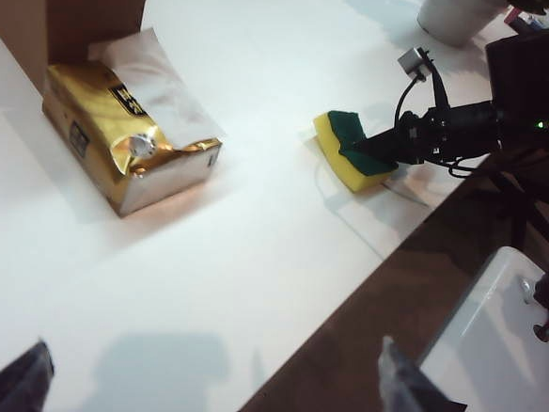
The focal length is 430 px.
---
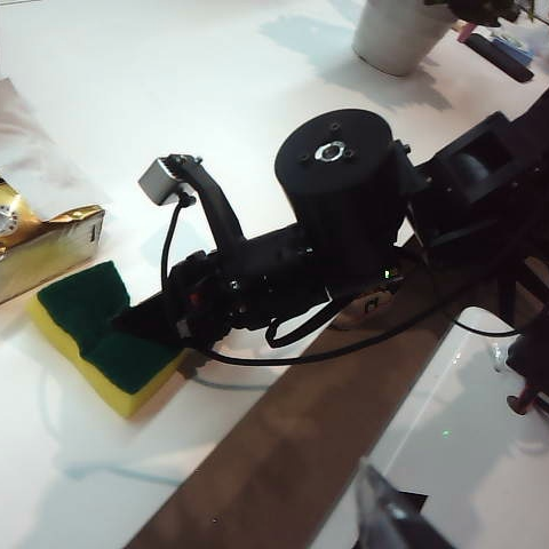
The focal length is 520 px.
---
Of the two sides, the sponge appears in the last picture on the left.
